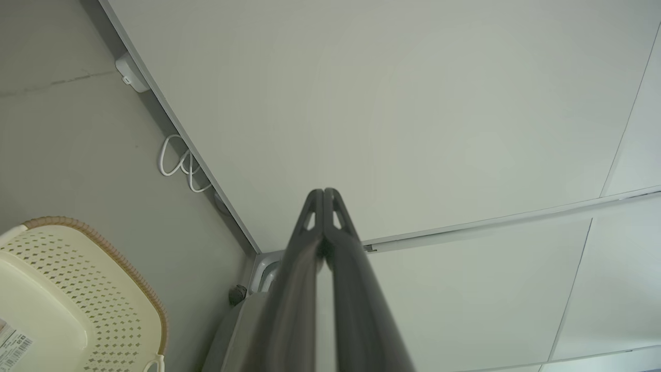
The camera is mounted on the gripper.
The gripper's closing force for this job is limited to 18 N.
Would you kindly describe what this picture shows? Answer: A gripper's two dark fingers point into the middle of the view, with a cream perforated basket, a looped white cable and large pale panels around them.
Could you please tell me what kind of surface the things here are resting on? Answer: A plain grey floor
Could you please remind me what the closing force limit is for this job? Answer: The closing force limit is 18 N.
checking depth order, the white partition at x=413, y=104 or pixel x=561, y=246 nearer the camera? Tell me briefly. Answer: The white partition at x=413, y=104 sits closer.
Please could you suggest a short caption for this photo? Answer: Gripper near a basket and pale panels
